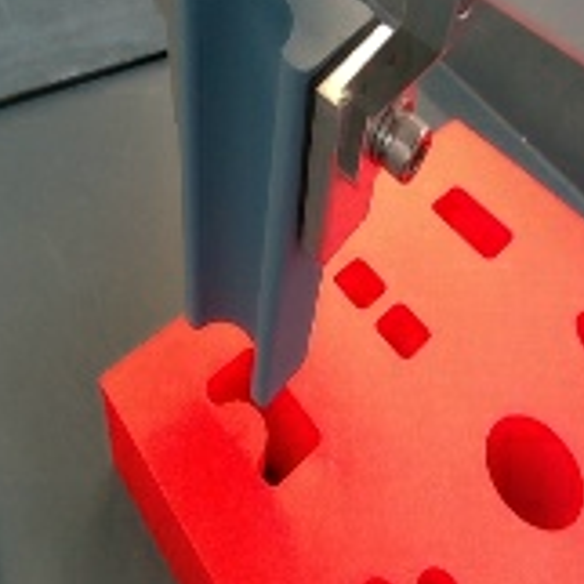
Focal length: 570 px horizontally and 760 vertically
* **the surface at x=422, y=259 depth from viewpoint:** 27 cm
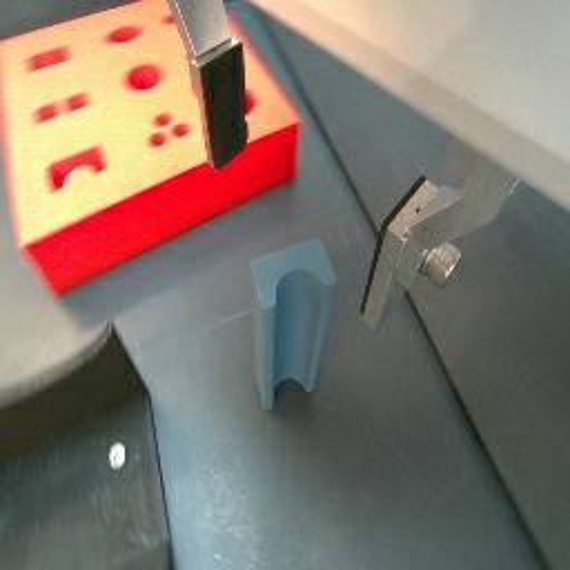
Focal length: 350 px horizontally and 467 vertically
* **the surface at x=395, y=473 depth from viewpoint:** 23 cm
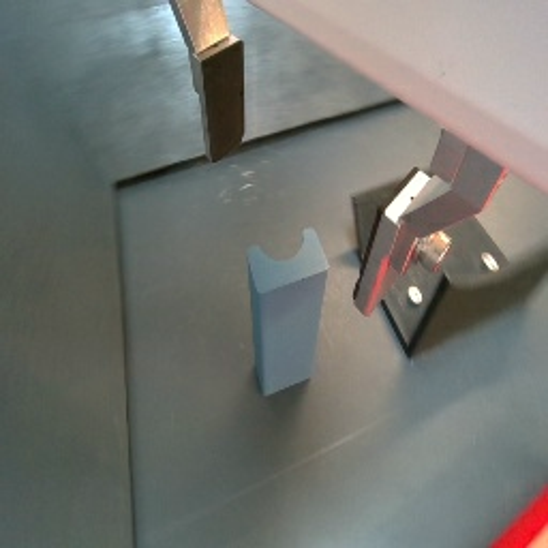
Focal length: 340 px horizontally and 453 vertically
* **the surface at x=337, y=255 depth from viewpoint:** 30 cm
